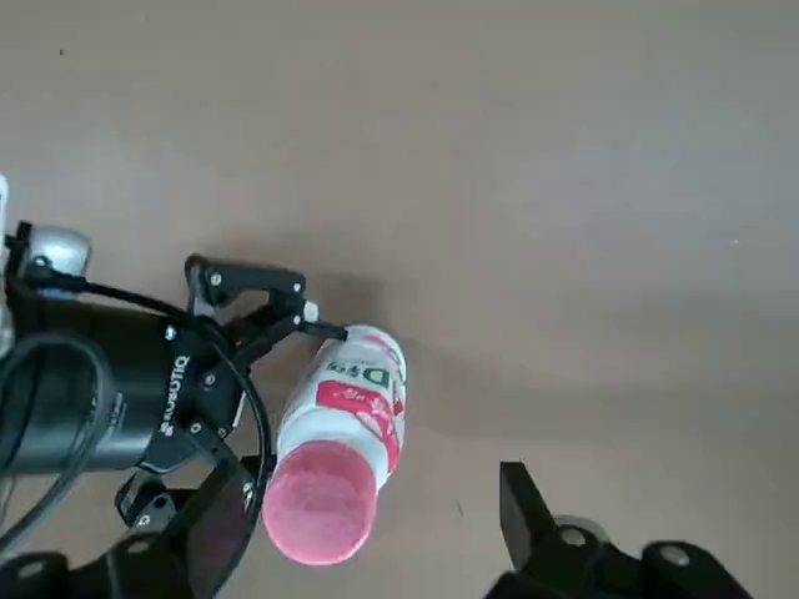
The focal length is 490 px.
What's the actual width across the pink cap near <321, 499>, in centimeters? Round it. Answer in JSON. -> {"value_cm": 4}
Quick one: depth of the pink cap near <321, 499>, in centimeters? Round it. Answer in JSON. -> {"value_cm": 17}
